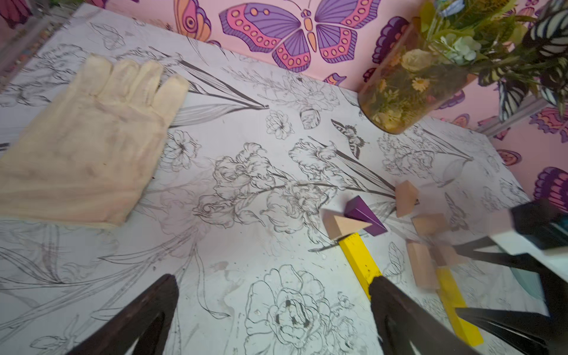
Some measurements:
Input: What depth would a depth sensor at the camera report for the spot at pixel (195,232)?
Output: The depth is 234 mm.
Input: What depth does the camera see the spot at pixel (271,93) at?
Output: Looks like 403 mm.
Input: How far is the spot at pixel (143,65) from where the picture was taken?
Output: It's about 307 mm away.
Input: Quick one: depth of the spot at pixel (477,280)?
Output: Maybe 346 mm.
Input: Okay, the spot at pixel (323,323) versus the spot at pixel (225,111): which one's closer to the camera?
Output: Looks like the spot at pixel (323,323).
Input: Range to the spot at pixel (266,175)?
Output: It's 305 mm away.
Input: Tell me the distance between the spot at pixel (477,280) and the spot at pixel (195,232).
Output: I'd say 473 mm.
